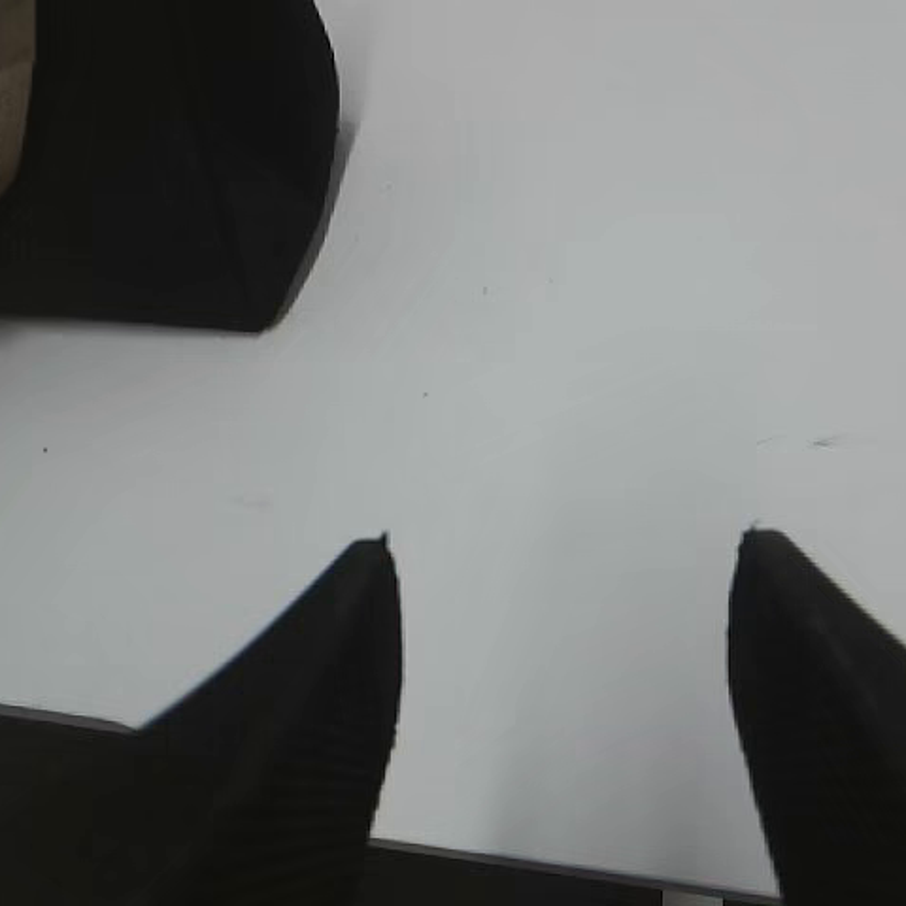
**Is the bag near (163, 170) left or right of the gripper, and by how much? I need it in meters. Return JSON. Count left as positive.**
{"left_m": 0.147}

